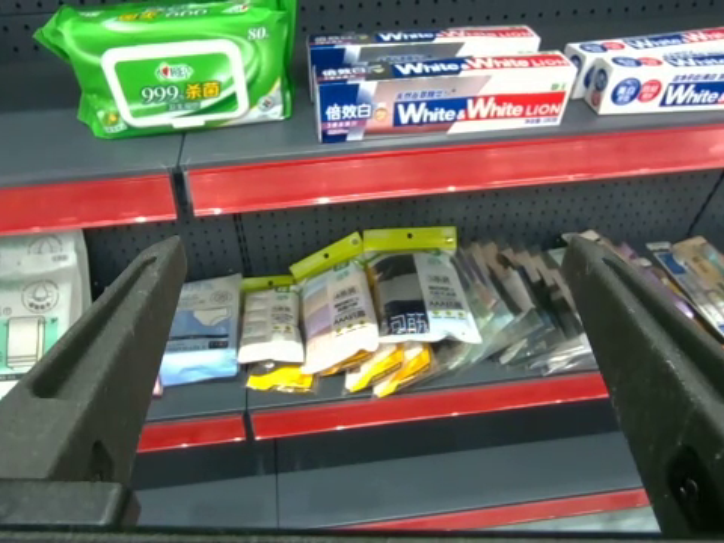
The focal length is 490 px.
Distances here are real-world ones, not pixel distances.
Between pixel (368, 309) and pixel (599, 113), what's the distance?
They're about 389 mm apart.
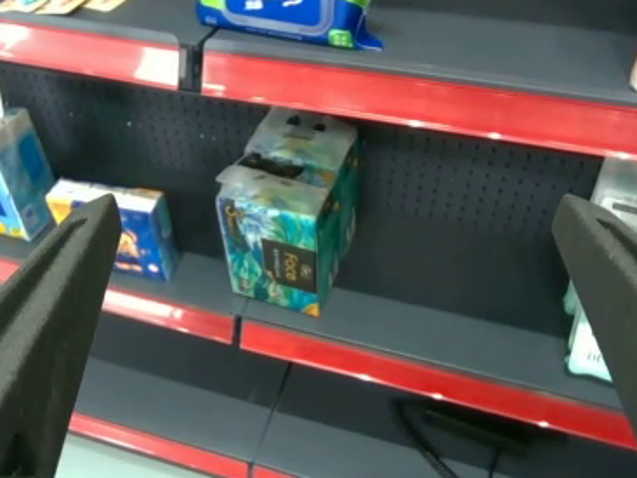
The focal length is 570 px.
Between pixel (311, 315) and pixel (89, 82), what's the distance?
They're about 530 mm apart.
